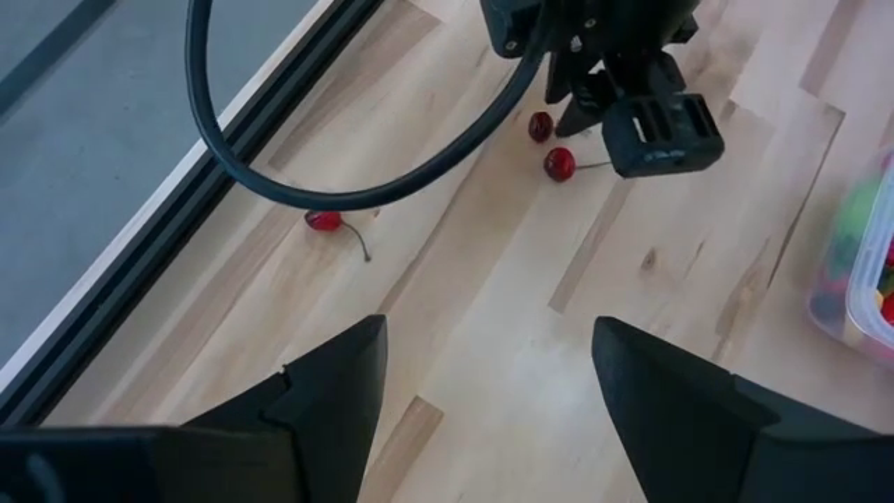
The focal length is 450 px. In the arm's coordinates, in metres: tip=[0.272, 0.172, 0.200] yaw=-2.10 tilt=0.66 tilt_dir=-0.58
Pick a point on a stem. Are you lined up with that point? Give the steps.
Stem: pixel (368, 257)
Spot straight below the gripper: (455, 378)
Gap right in the image: about -0.060 m
Gap up in the image: about 0.079 m
Image right, in the arm's axes = (cos(yaw), sin(yaw)) = (cos(-2.10), sin(-2.10)) = (-0.505, -0.863)
Image up, in the arm's axes = (-sin(yaw), cos(yaw)) = (0.863, -0.505)
Move = gap right * image right + gap up * image up = -0.060 * (-0.505, -0.863) + 0.079 * (0.863, -0.505) = (0.098, 0.012) m
New position = tip + move = (0.272, 0.172) + (0.098, 0.012) = (0.370, 0.184) m
Distance to move = sqrt(0.098^2 + 0.012^2) = 0.099 m
Lined up (within 0.02 m)? 0.099 >= 0.02, so no
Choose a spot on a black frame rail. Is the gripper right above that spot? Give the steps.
Black frame rail: pixel (81, 334)
Spot straight below the gripper: (455, 378)
Gap right in the image: about -0.231 m
Gap up in the image: about 0.022 m
Image right, in the arm's axes = (cos(yaw), sin(yaw)) = (cos(-2.10), sin(-2.10)) = (-0.505, -0.863)
Image up, in the arm's axes = (-sin(yaw), cos(yaw)) = (0.863, -0.505)
Move = gap right * image right + gap up * image up = -0.231 * (-0.505, -0.863) + 0.022 * (0.863, -0.505) = (0.136, 0.188) m
New position = tip + move = (0.272, 0.172) + (0.136, 0.188) = (0.408, 0.360) m
Distance to move = sqrt(0.136^2 + 0.188^2) = 0.232 m
Lined up (within 0.02 m)? 0.232 >= 0.02, so no
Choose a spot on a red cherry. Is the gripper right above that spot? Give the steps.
Red cherry: pixel (541, 120)
Spot straight below the gripper: (455, 378)
Gap right in the image: about 0.062 m
Gap up in the image: about 0.181 m
Image right, in the arm's axes = (cos(yaw), sin(yaw)) = (cos(-2.10), sin(-2.10)) = (-0.505, -0.863)
Image up, in the arm's axes = (-sin(yaw), cos(yaw)) = (0.863, -0.505)
Move = gap right * image right + gap up * image up = 0.062 * (-0.505, -0.863) + 0.181 * (0.863, -0.505) = (0.125, -0.145) m
New position = tip + move = (0.272, 0.172) + (0.125, -0.145) = (0.397, 0.027) m
Distance to move = sqrt(0.125^2 + (-0.145)^2) = 0.191 m
Lined up (within 0.02 m)? 0.191 >= 0.02, so no
